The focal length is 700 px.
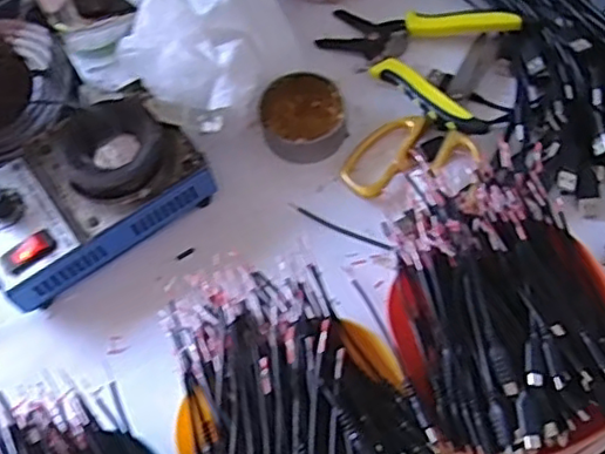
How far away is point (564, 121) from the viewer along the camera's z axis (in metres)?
0.477

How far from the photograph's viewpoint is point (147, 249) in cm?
49.5

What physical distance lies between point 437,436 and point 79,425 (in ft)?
0.660

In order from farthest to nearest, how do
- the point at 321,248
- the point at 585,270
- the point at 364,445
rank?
the point at 321,248 → the point at 585,270 → the point at 364,445

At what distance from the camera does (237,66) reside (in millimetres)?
492

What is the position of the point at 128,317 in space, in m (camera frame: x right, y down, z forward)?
(-0.115, 0.060, 0.474)

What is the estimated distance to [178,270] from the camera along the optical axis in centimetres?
48.5

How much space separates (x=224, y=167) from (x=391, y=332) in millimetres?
180

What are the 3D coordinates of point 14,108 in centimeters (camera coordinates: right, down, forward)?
(-20.1, -8.3, 50.5)

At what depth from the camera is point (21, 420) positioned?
395 millimetres

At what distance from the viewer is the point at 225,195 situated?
50.9 centimetres

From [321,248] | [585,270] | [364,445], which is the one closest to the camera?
[364,445]

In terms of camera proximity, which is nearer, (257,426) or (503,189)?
(257,426)

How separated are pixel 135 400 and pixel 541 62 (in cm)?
36.6

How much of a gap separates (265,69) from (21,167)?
0.590ft

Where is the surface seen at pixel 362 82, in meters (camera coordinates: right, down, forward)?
(0.046, -0.110, 0.532)

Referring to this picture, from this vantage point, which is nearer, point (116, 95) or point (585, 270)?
point (585, 270)

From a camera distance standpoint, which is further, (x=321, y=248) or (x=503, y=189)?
(x=321, y=248)

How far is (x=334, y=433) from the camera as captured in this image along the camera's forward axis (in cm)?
37.3

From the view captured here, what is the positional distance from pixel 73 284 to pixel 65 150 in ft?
0.292

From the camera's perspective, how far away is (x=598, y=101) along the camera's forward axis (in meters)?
0.478

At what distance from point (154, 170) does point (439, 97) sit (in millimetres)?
206

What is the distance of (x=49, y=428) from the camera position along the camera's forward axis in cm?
39.7
